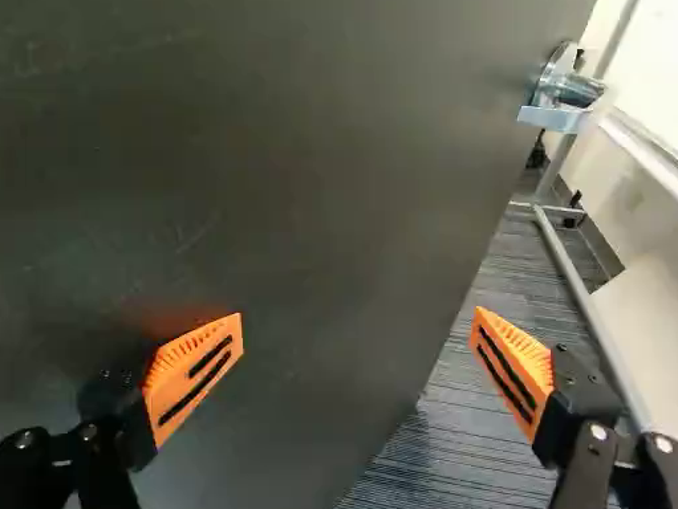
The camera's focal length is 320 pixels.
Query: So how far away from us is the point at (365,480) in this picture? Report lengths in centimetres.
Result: 88.7 centimetres.
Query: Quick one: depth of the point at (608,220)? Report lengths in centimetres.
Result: 152.7 centimetres.
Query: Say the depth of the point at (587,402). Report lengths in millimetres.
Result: 111 millimetres.
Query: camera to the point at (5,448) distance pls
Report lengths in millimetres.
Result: 97 millimetres.
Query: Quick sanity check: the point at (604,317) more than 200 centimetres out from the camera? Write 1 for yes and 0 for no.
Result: 0
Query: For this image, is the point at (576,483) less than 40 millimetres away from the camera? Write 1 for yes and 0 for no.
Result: 0
